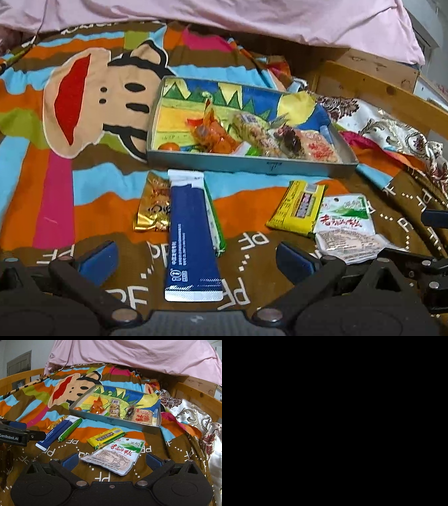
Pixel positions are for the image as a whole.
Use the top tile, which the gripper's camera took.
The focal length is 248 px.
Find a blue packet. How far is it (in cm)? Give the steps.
Position in the image: (192, 234)
Opposite edges: (169, 235), (218, 237)
Span in the image = √((218 − 169)² + (237 − 235)²) = 49 px
Actual span ≈ 4.6 cm
Depth = focal length × actual span ÷ span in the image = 248 × 4.6 ÷ 49 = 23.3 cm
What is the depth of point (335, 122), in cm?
51.1
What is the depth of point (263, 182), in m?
0.342
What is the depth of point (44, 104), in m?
0.368
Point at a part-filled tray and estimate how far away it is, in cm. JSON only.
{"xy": [249, 165], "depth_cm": 34.9}
